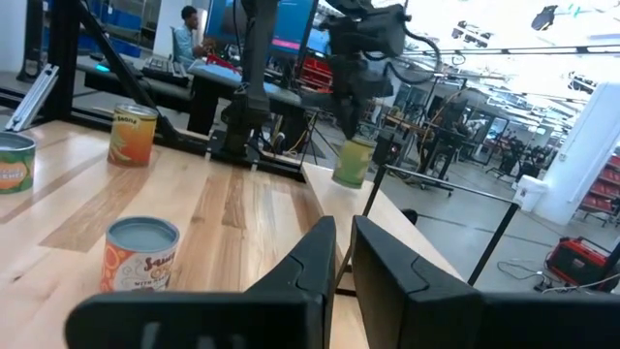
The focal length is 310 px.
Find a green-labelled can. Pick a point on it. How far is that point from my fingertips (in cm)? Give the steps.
Where the fingertips would meet: pixel (343, 228), depth ≈ 10.9 cm
Green-labelled can: pixel (358, 148), depth ≈ 66.5 cm
Forward = object depth − fingertip depth = 66.5 − 10.9 = 55.6 cm
Right of the fingertips ≈ 8.6 cm
Down from the fingertips ≈ -7.6 cm
Distance = √(forward² + right² + down²) = √(55.6² + 8.6² + (-7.6)²) = 56.8 cm
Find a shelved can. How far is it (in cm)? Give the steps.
Position in the image: (134, 122)
Edge pixels: (127, 166), (137, 105)
Apparent span = √((137 − 127)² + (166 − 105)²) = 62 px
True span ≈ 11.6 cm
Depth = focal length × true span ÷ apparent span = 310 × 11.6 ÷ 62 = 58.0 cm
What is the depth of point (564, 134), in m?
4.605
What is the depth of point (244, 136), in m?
0.750
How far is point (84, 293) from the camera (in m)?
0.297
